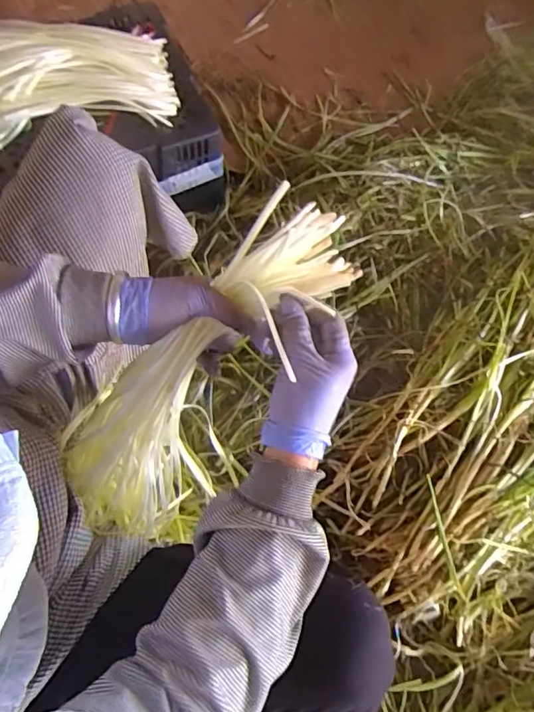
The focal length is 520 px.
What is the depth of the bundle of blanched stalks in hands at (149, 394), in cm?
45.6
